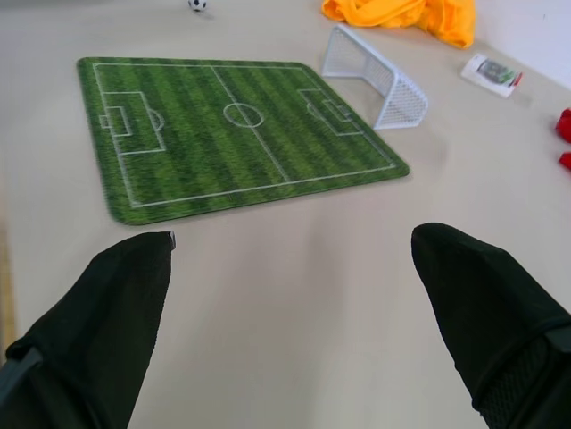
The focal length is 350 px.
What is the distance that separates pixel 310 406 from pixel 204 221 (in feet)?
0.37

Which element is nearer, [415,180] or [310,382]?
[310,382]

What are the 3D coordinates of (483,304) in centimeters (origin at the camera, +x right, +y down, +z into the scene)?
(4.1, 1.8, 7.1)

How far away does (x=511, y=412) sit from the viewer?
0.06 metres

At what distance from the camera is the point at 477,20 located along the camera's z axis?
2.294 feet

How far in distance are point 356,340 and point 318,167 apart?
0.14m

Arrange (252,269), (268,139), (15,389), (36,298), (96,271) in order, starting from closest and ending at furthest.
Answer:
1. (15,389)
2. (96,271)
3. (36,298)
4. (252,269)
5. (268,139)

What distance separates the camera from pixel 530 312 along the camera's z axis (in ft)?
0.20

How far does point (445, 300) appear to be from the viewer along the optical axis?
0.09 m

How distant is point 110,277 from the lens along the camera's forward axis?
69mm

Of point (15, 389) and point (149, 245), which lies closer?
point (15, 389)

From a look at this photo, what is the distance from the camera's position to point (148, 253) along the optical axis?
0.08 m

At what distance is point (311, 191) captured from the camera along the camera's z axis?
244 mm

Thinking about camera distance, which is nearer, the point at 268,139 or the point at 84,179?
the point at 84,179

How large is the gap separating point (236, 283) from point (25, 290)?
9.5 cm

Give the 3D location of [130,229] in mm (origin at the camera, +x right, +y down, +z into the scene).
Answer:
(-81, 8, 190)

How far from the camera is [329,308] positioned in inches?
7.17

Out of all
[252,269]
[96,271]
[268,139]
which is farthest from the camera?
[268,139]

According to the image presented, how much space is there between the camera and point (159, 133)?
249 millimetres

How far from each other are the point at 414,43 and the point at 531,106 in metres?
0.20

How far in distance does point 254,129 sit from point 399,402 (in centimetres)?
21.1

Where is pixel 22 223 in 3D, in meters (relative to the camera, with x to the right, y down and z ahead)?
(-0.131, 0.005, 0.176)

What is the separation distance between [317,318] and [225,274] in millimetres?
52
